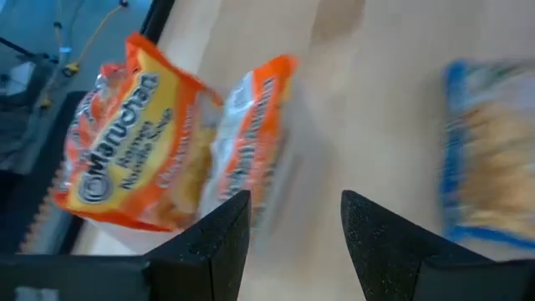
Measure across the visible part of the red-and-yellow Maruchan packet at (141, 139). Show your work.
True size ≈ 12.8 cm
Edges: (117, 223), (165, 59)
Size in pixels = sqrt((165 - 117)^2 + (223 - 59)^2) = 171 px
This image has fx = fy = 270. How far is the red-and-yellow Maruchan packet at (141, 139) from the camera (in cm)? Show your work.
Distance = focal length * true size / size in pixels = 270 * 12.8 / 171 = 20.2 cm
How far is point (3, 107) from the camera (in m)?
2.49
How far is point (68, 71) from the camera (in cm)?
252.8
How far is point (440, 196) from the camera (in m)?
0.17
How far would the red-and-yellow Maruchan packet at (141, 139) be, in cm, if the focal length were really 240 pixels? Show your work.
Distance = focal length * true size / size in pixels = 240 * 12.8 / 171 = 18.0 cm
